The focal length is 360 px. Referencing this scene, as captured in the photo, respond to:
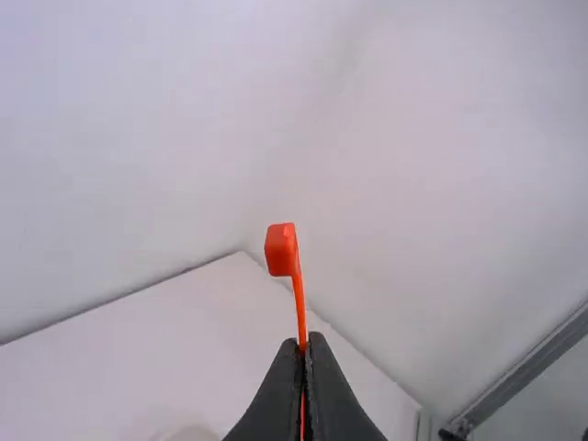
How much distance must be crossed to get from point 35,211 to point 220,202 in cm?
41.0

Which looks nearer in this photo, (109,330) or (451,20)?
(109,330)

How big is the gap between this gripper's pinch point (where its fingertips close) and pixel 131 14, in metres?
0.427

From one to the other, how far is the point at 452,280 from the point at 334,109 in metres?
0.548

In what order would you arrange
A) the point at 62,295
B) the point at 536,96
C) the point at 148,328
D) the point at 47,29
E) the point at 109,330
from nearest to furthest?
the point at 47,29, the point at 62,295, the point at 109,330, the point at 148,328, the point at 536,96

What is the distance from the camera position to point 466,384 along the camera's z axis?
0.923 m

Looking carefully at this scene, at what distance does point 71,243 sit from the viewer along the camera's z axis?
0.523 m

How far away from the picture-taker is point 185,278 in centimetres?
86.4

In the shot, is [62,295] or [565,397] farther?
[565,397]

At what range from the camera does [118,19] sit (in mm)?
372

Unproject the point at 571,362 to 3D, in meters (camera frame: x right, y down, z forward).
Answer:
(0.607, 0.313, 0.801)

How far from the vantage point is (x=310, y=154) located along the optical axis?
3.349 ft

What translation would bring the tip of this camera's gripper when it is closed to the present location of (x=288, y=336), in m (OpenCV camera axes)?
(-0.036, 0.250, 0.808)

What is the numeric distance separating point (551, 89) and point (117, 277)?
991 mm

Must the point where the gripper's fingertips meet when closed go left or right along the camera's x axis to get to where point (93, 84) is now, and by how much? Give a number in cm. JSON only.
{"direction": "left", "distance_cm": 23.3}

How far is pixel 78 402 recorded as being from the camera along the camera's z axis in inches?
20.01

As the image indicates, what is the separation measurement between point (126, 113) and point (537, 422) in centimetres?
104.7

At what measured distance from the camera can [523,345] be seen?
86.5 cm

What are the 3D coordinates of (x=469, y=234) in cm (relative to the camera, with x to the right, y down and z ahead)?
(41.5, 2.7, 88.6)

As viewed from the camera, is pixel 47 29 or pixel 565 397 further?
pixel 565 397

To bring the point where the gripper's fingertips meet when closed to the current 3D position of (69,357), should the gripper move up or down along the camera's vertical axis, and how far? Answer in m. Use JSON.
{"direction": "down", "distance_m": 0.174}

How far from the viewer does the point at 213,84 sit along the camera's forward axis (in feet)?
1.837

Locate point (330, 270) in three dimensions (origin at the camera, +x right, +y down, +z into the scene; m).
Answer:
(0.082, 0.135, 1.041)

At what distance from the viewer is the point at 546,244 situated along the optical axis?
2.707 feet

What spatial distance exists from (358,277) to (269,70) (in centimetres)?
59.8

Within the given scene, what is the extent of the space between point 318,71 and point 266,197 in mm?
375

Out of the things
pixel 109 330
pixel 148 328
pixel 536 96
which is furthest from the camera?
pixel 536 96
